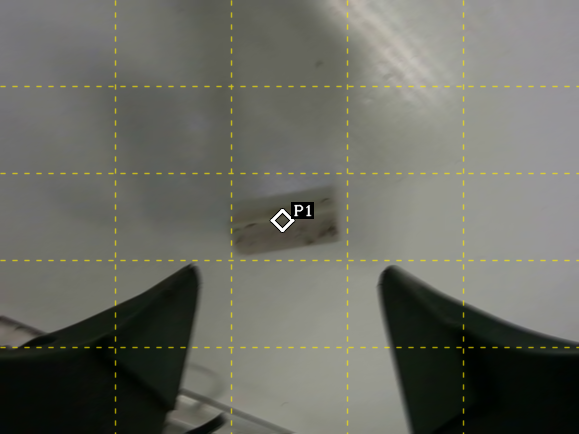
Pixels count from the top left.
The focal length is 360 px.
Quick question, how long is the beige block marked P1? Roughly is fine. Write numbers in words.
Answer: five centimetres
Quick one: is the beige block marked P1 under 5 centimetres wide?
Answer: yes
